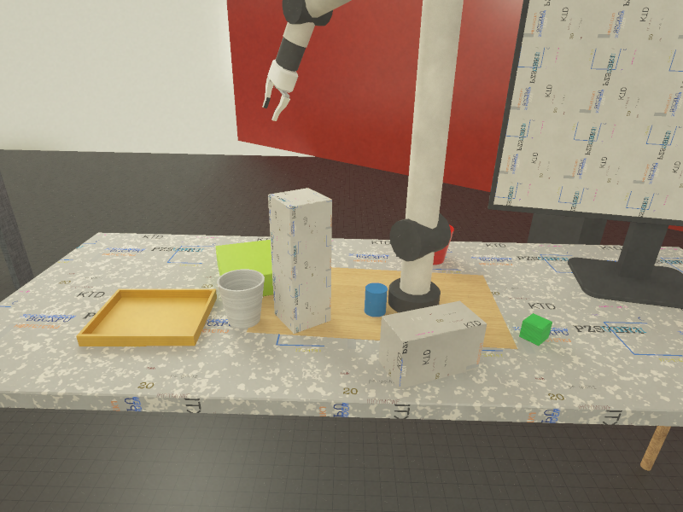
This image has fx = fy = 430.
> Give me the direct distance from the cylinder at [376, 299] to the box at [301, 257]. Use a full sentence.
distance from the cylinder at [376, 299] to the box at [301, 257] is roughly 160 mm
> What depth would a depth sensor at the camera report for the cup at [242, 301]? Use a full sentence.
The z-distance from the camera to the cup at [242, 301] is 671 mm.
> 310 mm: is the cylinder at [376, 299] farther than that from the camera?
Yes
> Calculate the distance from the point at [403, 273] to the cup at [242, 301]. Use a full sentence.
The direct distance between the point at [403, 273] and the cup at [242, 301] works out to 273 mm.
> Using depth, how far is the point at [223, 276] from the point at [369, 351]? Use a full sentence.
The actual distance between the point at [223, 276] and the point at [369, 351] is close to 264 mm.
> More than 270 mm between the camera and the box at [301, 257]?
Yes
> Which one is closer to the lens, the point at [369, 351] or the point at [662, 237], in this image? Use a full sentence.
Out of the point at [369, 351] and the point at [662, 237], closest to the camera is the point at [369, 351].
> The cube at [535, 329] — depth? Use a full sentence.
The cube at [535, 329] lies at roughly 670 mm from the camera.
